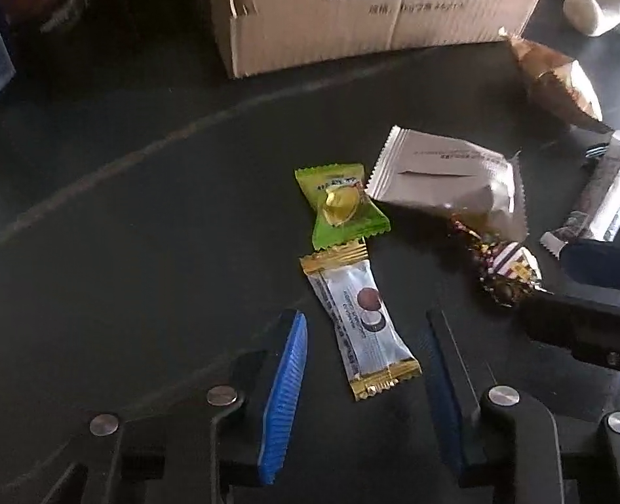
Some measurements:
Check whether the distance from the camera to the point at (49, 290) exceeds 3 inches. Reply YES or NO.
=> YES
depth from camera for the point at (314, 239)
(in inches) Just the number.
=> 6.2
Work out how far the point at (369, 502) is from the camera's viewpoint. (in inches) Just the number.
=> 4.6
